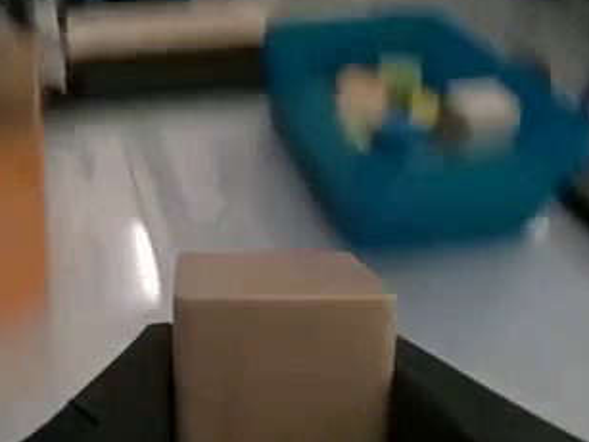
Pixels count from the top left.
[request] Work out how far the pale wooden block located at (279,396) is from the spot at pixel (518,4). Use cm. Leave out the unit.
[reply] 344.2
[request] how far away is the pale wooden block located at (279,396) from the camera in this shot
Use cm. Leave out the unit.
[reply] 8.7
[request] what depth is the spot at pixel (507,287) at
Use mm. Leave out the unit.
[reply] 334
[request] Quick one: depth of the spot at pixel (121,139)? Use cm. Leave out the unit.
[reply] 40.9
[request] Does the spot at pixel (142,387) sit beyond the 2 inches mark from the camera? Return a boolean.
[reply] true
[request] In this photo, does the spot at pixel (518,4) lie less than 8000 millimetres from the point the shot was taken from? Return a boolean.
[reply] true
